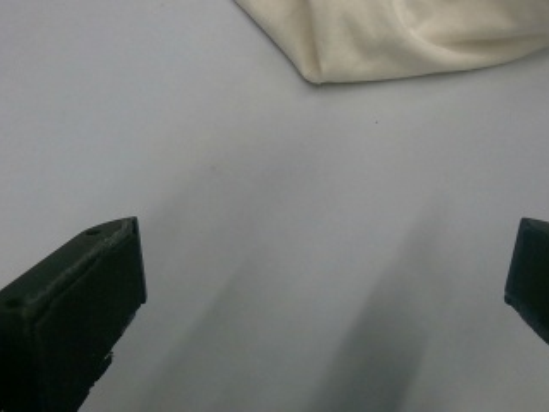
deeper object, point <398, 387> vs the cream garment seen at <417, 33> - the cream garment seen at <417, 33>
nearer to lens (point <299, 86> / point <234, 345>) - point <234, 345>
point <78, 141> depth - 0.154 m
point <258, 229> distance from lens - 0.138 m
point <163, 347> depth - 0.119 m
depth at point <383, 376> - 0.115 m
